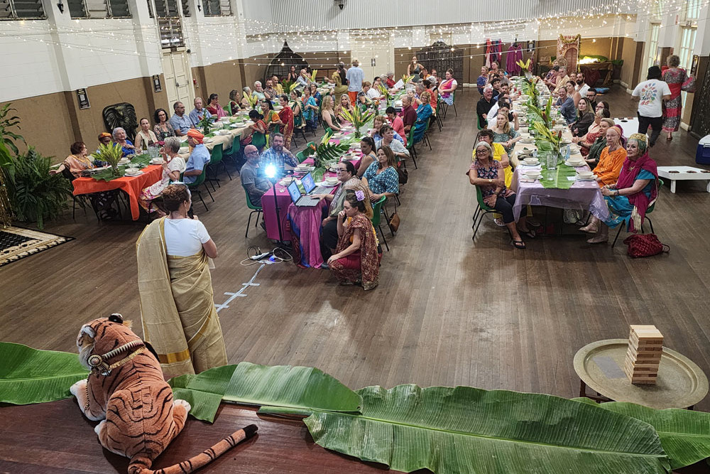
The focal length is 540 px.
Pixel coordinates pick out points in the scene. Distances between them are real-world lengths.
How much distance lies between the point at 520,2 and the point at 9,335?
1745 cm

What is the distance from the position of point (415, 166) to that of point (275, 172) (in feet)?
12.5

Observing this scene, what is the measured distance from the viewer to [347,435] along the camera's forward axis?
75.7 inches

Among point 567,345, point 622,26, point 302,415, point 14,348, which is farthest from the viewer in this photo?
point 622,26

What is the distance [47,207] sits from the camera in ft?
23.8

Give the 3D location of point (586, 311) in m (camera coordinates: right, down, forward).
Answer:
(1.95, 0.63, 4.57)

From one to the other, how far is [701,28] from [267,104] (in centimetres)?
774

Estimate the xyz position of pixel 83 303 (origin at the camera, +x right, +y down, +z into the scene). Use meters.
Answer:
(-2.57, 0.63, 5.15)

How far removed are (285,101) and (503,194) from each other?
19.1 ft

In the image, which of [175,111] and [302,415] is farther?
[175,111]

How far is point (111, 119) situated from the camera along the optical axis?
10727 millimetres

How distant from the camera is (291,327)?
459cm

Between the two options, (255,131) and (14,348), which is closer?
(14,348)

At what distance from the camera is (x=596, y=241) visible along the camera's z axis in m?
5.82

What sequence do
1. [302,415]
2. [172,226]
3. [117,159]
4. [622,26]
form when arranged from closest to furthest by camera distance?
[302,415] → [172,226] → [117,159] → [622,26]

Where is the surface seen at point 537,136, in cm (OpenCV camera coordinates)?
(240, -132, 714)

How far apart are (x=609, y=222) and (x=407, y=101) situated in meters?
4.95

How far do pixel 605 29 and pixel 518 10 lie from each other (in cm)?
308

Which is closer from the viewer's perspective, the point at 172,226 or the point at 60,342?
the point at 172,226

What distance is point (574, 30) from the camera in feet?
59.5

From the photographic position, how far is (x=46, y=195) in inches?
285

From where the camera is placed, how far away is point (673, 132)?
10391 millimetres

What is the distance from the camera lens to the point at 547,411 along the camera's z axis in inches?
73.0
